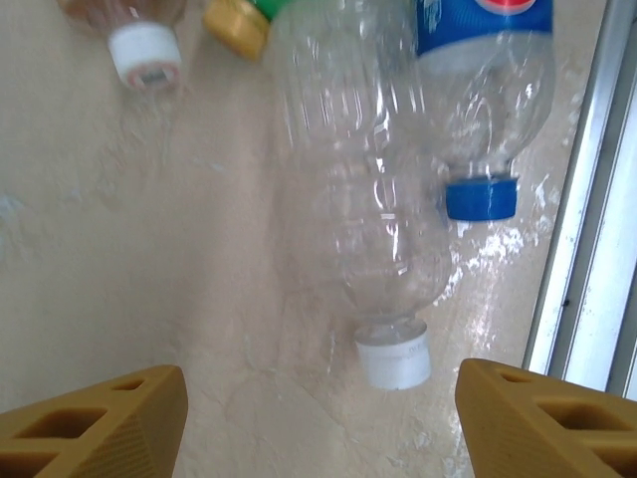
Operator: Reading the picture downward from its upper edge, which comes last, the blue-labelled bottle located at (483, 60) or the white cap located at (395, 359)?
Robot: the white cap
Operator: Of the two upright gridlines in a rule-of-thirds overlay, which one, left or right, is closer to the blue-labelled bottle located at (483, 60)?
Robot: right
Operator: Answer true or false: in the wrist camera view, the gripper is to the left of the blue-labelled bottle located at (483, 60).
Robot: true
